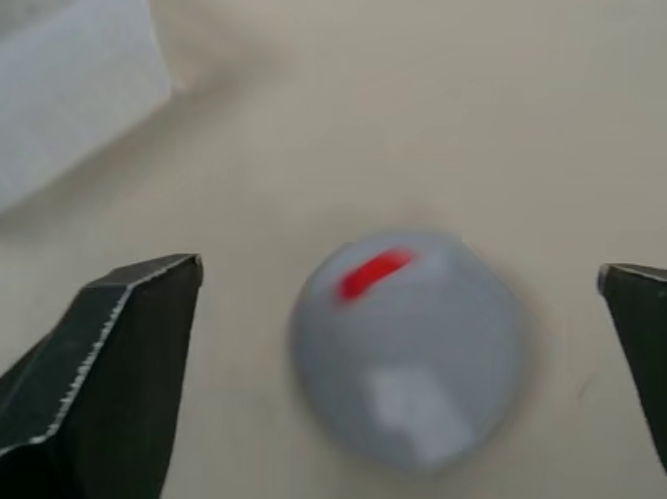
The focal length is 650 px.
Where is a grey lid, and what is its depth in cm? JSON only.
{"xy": [407, 348], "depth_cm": 16.1}
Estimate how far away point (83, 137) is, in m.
0.211
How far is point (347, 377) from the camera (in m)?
0.159
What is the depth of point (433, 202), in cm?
18.8
